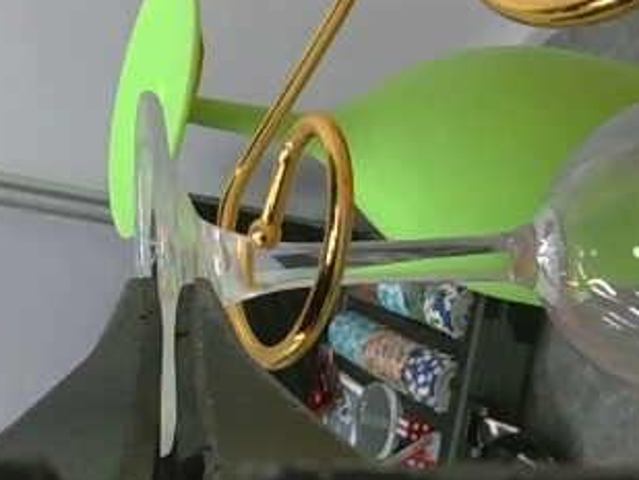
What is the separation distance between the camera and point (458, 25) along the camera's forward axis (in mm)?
715

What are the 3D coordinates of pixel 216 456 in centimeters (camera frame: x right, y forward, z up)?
(-0.9, 7.7, -1.9)

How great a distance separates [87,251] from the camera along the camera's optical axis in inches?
38.87

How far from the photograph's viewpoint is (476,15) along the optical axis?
70.4 centimetres

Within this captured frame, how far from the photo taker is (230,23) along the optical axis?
71.0 centimetres

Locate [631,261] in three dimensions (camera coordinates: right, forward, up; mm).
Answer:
(56, 175, -4)

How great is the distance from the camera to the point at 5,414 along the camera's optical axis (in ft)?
2.92

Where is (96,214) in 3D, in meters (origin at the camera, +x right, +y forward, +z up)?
(-0.255, 0.989, 0.029)

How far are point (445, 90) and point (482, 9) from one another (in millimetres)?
467

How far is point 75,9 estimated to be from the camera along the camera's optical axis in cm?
68.9

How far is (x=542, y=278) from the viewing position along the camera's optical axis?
0.616 feet

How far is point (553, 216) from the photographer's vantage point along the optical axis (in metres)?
0.19

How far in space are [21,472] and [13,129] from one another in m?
0.89

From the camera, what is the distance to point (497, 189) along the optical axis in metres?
0.25
